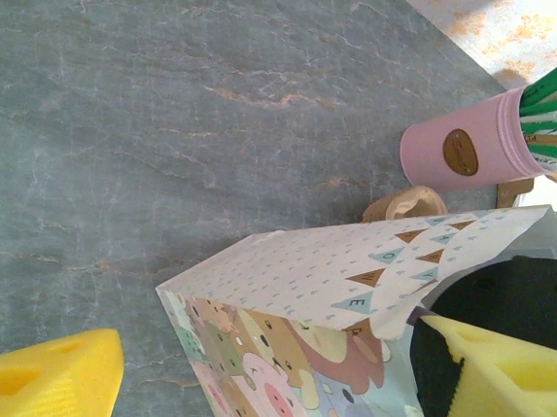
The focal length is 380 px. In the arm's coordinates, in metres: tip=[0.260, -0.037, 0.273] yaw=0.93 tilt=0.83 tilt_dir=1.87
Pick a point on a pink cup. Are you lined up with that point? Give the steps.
Pink cup: pixel (473, 146)
Spot straight below the gripper: (97, 290)
Offset right in the image: about 0.375 m
Offset up in the image: about 0.149 m
Image right, in the arm's axes = (cos(yaw), sin(yaw)) = (cos(0.93), sin(0.93)) = (0.598, 0.802)
Image up, in the arm's axes = (-sin(yaw), cos(yaw)) = (-0.802, 0.598)
Move = offset right * image right + offset up * image up = 0.375 * (0.598, 0.802) + 0.149 * (-0.802, 0.598) = (0.105, 0.390) m
Goal = tip + move = (0.260, -0.037) + (0.105, 0.390) = (0.365, 0.353) m
Length of the move = sqrt(0.105^2 + 0.390^2) = 0.404 m
Lined up (within 0.02 m)? 0.404 >= 0.02, so no
